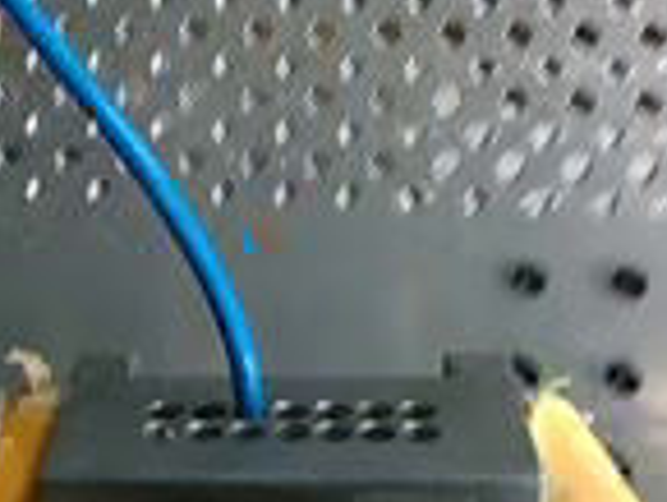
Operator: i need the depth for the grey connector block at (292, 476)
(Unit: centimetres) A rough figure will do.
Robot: ~11 centimeters
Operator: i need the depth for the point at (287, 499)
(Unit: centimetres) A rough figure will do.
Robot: ~11 centimeters
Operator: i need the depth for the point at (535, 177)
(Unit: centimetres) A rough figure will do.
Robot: ~43 centimeters
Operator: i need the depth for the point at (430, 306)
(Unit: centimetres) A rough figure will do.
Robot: ~44 centimeters
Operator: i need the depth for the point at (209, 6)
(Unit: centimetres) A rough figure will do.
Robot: ~43 centimeters
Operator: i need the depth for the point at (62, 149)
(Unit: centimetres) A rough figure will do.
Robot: ~44 centimeters
